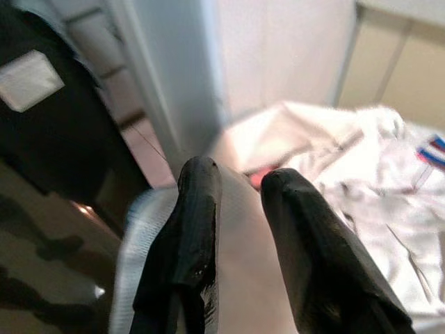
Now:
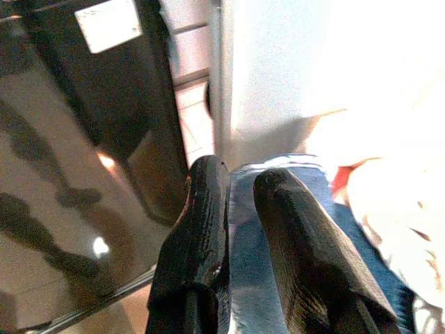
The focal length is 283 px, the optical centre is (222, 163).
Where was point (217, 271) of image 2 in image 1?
on the gripper
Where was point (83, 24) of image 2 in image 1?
out of view
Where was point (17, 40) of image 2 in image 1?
out of view
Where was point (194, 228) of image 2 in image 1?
on the gripper
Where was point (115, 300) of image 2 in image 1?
out of view
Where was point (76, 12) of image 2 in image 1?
out of view
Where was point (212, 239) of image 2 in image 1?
on the gripper
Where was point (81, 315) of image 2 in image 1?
out of view
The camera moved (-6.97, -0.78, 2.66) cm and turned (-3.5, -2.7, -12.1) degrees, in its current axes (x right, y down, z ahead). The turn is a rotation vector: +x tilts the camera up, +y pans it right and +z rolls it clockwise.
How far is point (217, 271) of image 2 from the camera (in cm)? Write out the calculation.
In image 1: it moves with the camera, so can't triangulate
Estimated depth ≈ 5.8 cm
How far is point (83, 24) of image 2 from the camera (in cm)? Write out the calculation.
In image 1: out of view, so can't triangulate
Estimated depth ≈ 28.1 cm
